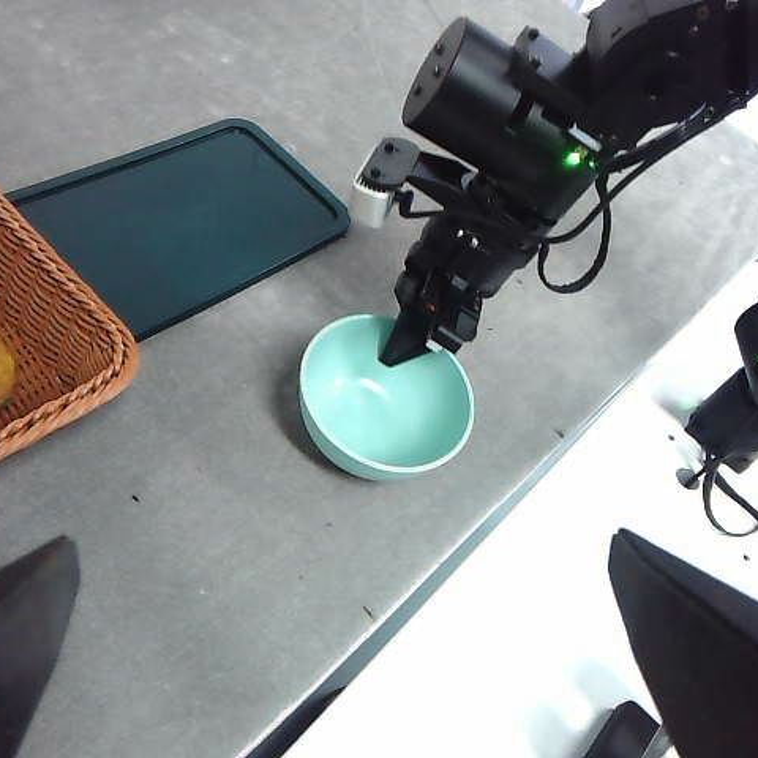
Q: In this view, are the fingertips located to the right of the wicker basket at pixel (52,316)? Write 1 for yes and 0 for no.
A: 1
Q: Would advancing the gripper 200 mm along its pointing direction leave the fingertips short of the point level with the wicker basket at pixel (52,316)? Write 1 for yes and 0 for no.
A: 1
